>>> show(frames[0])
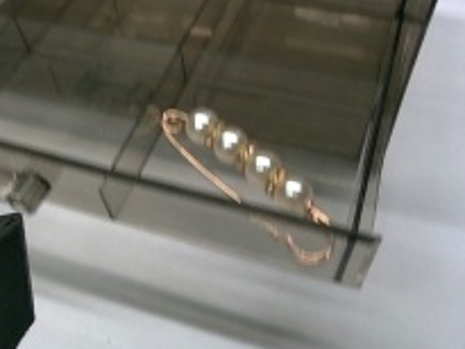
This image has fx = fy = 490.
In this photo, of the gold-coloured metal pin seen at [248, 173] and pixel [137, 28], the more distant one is pixel [137, 28].
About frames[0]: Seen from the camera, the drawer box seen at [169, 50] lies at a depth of 19.7 centimeters.
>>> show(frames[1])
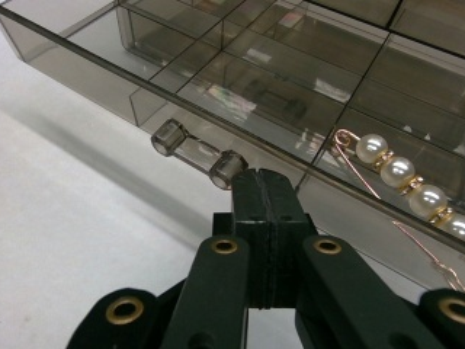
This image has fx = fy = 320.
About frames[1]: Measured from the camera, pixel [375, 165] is 12.6 centimeters away.
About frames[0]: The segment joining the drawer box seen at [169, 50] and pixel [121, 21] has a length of 2.1 centimeters.
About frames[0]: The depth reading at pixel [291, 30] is 17.6 centimeters.
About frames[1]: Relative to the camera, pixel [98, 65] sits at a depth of 10.8 centimeters.
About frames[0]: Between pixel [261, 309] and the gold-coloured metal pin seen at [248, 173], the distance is 5.0 centimeters.
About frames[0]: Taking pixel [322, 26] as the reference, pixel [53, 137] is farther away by 5.7 centimeters.
